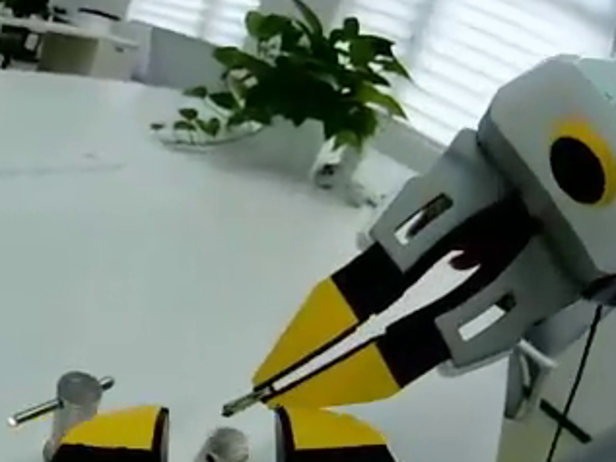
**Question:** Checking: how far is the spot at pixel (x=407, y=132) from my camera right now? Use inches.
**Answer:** Its depth is about 96.0 inches.

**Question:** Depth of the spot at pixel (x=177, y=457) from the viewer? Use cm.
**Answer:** Maybe 20.1 centimetres.

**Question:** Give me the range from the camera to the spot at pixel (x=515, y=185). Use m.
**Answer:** Estimated at 0.146 metres.

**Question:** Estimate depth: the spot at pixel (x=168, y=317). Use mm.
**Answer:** It's about 306 millimetres away.

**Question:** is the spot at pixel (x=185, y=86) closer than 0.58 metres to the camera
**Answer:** No.

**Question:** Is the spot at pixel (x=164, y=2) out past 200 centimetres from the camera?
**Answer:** Yes.

